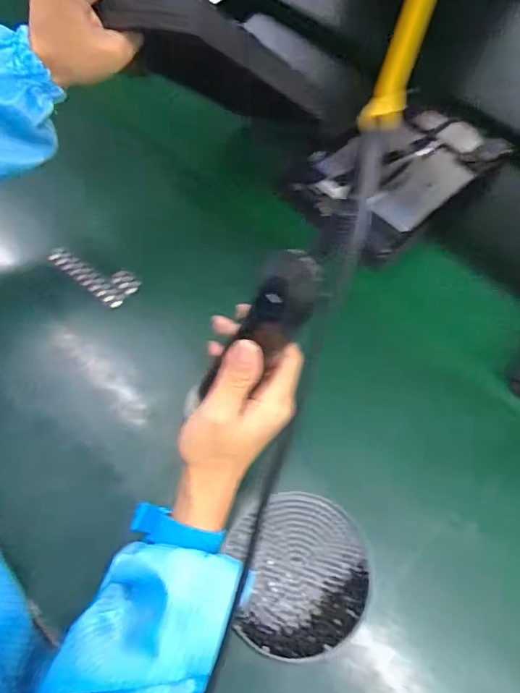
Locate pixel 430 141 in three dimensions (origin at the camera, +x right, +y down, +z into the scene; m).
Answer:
(0.199, -0.240, 0.582)

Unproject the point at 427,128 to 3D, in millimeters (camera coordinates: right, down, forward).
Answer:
(199, -259, 592)

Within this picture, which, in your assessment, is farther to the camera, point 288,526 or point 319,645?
point 288,526

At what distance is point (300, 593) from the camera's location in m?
0.38

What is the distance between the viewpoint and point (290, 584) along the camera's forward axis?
378 mm

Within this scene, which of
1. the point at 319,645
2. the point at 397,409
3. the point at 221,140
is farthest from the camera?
the point at 221,140

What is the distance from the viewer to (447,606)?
409 mm

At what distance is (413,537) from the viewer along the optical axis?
0.43 meters

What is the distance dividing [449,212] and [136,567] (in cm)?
45.8

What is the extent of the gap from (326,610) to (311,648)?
27 millimetres

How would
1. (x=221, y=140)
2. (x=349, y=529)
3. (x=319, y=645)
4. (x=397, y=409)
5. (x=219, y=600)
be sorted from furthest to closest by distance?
(x=221, y=140), (x=397, y=409), (x=349, y=529), (x=319, y=645), (x=219, y=600)

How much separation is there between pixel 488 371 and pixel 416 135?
29.9 cm

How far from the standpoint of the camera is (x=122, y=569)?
0.33 metres

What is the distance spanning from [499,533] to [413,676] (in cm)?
13.3

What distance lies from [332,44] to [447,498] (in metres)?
0.64

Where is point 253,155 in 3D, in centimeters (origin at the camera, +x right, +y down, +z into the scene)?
(-0.8, -25.8, 67.2)

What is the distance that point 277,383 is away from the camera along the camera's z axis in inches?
12.98

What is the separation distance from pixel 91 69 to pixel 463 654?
1.787 ft

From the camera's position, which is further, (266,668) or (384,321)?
(384,321)

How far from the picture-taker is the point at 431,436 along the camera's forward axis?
449 millimetres

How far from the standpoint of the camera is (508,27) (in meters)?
0.79

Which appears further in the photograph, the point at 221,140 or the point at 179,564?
the point at 221,140

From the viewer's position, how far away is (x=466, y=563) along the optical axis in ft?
1.37
